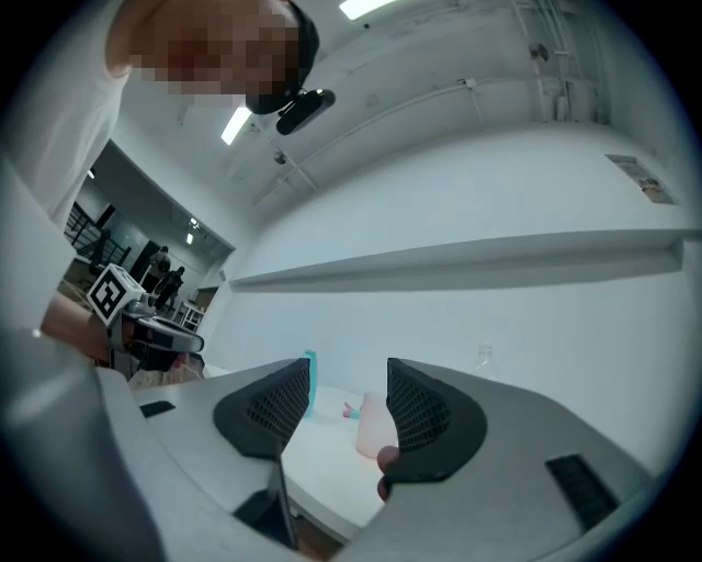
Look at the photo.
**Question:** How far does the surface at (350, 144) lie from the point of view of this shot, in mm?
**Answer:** 1892 millimeters.

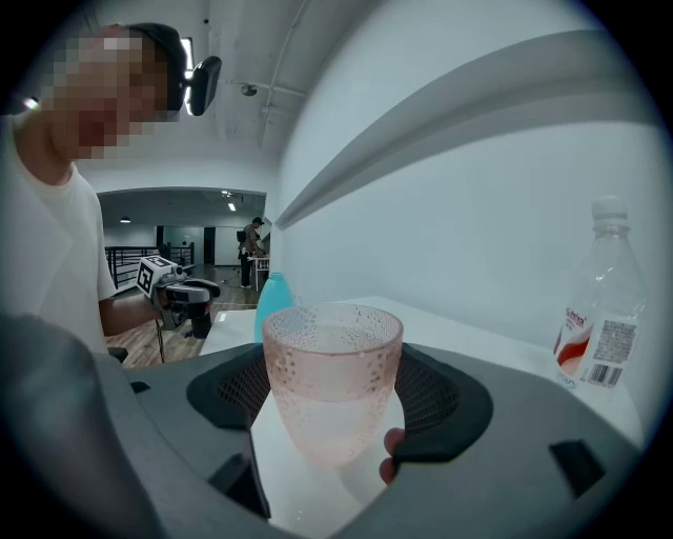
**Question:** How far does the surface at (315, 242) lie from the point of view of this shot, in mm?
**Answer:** 1526 millimeters.

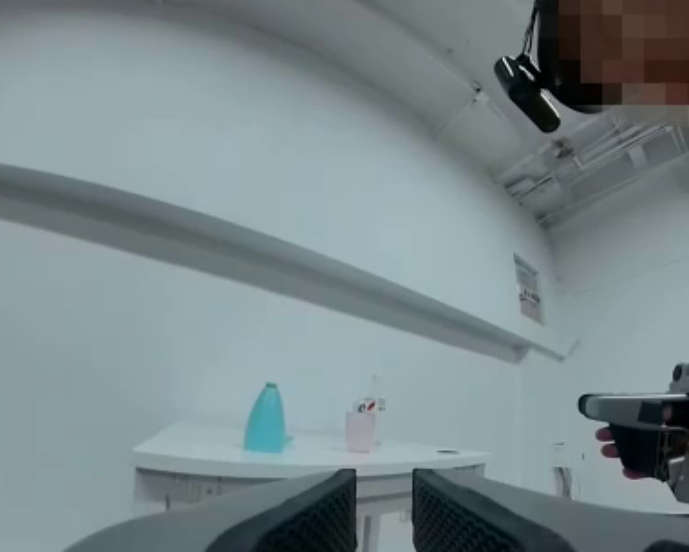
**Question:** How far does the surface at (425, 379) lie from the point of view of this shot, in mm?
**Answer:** 1406 millimeters.

